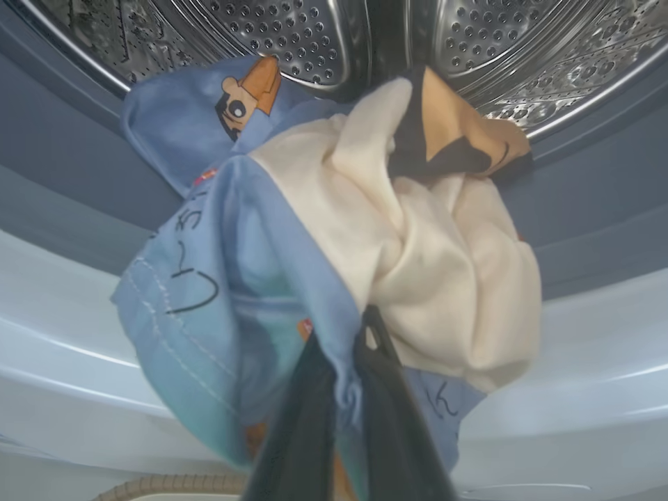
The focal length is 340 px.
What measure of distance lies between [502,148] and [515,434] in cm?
12.8

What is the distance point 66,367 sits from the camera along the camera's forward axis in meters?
0.153

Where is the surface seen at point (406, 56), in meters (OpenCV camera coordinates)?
(0.081, -0.219, 0.370)

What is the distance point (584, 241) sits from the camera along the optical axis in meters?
0.095

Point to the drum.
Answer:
(525, 42)

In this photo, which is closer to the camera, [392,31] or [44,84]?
[44,84]

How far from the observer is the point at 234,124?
14.4 centimetres

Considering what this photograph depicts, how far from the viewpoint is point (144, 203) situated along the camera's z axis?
4.99 inches

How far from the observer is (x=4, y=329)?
0.466 feet

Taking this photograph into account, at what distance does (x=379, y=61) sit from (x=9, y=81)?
0.348 meters

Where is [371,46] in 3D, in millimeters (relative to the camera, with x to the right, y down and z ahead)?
(42, -229, 370)

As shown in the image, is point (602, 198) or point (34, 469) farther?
point (34, 469)

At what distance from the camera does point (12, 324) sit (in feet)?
0.467

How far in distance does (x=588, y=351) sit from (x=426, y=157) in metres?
0.100

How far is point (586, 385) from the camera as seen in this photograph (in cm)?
13.4

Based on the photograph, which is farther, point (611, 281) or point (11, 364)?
point (11, 364)

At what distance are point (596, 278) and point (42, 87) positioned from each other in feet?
0.655

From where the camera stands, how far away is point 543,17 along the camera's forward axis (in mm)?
321
